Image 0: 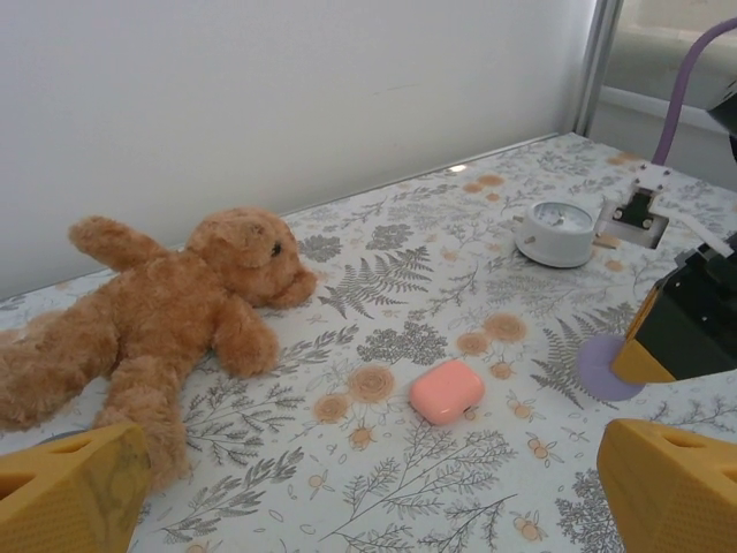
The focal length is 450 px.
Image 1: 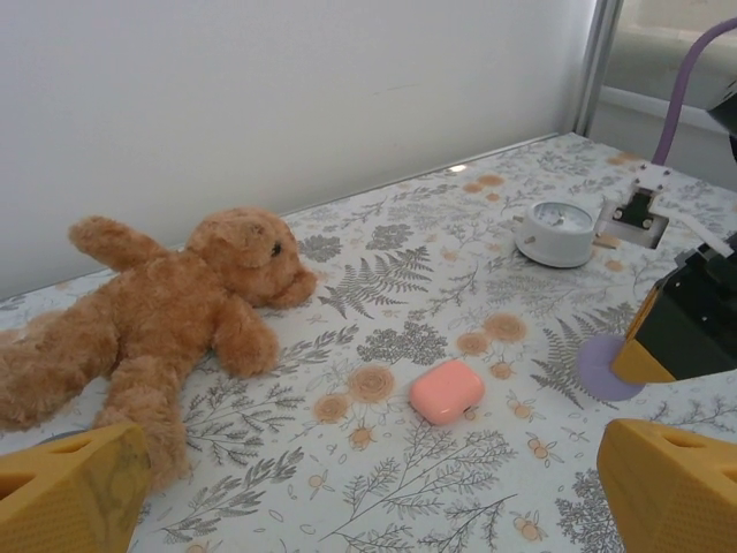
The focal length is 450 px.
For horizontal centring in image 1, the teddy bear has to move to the right.
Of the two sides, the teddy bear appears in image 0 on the left.
